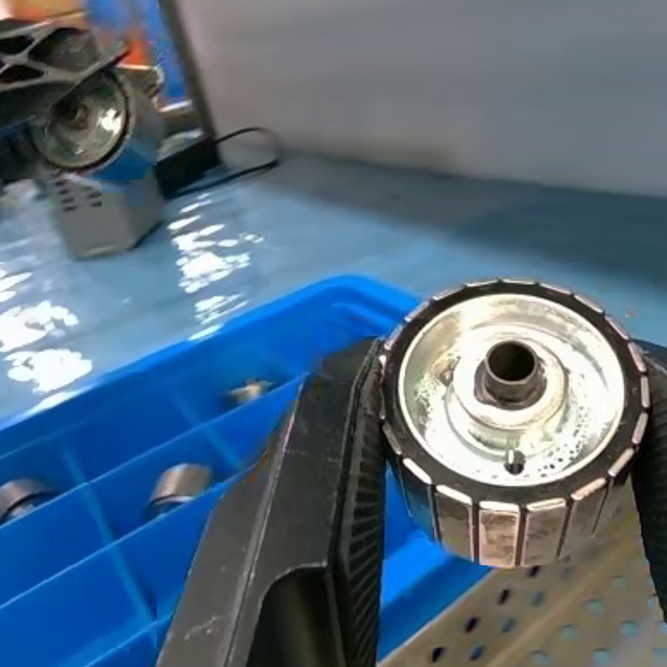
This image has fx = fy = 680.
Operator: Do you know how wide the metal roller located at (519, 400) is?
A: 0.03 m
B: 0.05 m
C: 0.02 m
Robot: A
